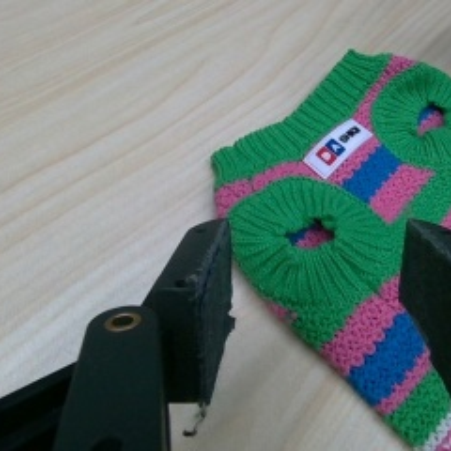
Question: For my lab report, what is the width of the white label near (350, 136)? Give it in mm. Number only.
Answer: 15

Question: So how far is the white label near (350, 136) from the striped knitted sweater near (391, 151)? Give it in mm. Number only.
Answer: 21

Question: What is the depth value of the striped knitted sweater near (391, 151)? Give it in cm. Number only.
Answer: 19.5

